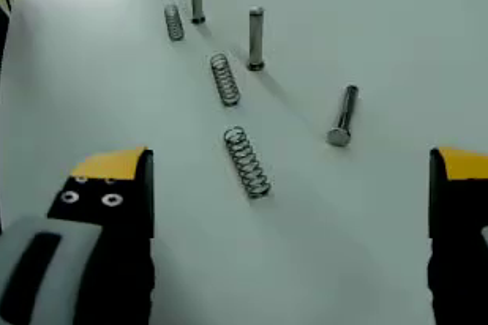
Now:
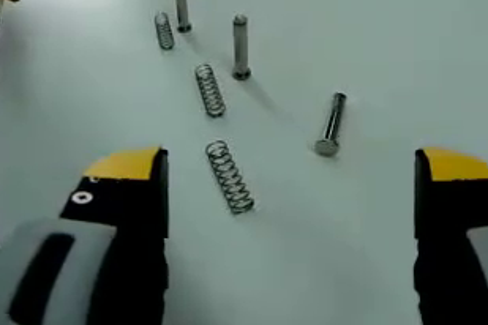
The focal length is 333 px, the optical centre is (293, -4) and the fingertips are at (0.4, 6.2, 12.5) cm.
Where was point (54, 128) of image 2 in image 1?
[62, 116]
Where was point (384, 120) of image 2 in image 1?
[394, 114]
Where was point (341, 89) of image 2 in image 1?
[354, 81]
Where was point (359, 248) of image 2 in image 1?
[370, 239]
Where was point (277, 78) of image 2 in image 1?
[289, 70]
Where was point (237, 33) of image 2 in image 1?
[253, 25]
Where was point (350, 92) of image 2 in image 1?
[361, 85]
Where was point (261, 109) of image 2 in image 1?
[274, 100]
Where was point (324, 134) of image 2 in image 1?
[337, 125]
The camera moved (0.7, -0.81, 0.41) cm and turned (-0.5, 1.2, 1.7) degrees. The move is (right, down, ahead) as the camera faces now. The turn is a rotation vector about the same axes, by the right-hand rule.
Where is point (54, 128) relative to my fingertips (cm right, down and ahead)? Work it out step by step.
Match in image 1: (62, 116)
Lens distortion: too large to triangulate
Depth by eye ~ 19.9 cm
Right of the camera ~ -19.0 cm
Down from the camera ~ 10.5 cm
From the fingertips = (right, down, depth) - fingertips = (-19.0, 10.5, 19.9) - (0.4, 6.2, 12.5) = (-19.4, 4.3, 7.4) cm
If I closed now, would that point be between the fingertips? no
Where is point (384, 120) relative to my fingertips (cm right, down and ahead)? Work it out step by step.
Match in image 1: (394, 114)
Lens distortion: significant, but it mostly cancels in the depth
Corrected for the turn = (394, 114) rotated by (0.5, -1.2, -1.7) degrees = (390, 107)
Shift in y = 107 - 120 = -13 px
Pixels from centre = 107 - (-4) = 111 px
Depth = (focal length * move down - pixels from centre * move ahead) / shift = (333 * (-0.81) - 111 * 0.41) / (-13) = (-269.73 - 45.51) / (-13) = -315.24 / (-13) = 24.2 cm
Right of the camera ~ 7.2 cm
Down from the camera ~ 9.8 cm
From the fingertips = (right, down, depth) - fingertips = (7.2, 9.8, 24.2) - (0.4, 6.2, 12.5) = (6.8, 3.6, 11.7) cm
If I closed now, would that point be between the fingertips? no
